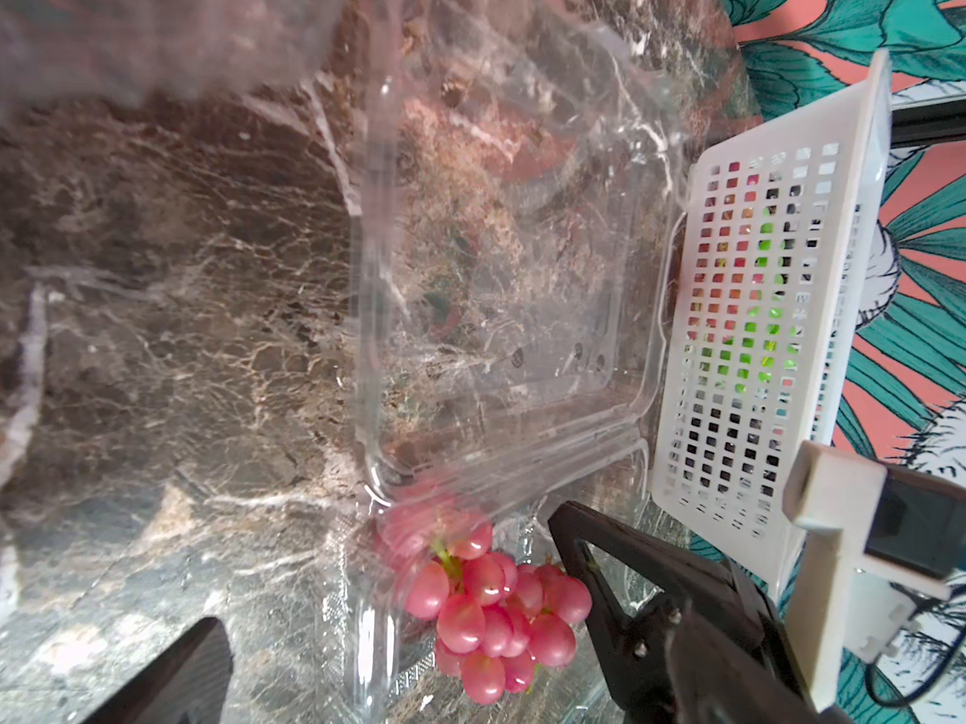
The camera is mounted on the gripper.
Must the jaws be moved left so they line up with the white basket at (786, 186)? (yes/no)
No
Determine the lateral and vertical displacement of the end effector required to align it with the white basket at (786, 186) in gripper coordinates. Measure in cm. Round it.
Move 22 centimetres right and 6 centimetres up.
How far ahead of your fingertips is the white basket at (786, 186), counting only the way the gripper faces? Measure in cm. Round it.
Estimated 25 centimetres.
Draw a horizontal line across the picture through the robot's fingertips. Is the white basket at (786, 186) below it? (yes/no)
No.
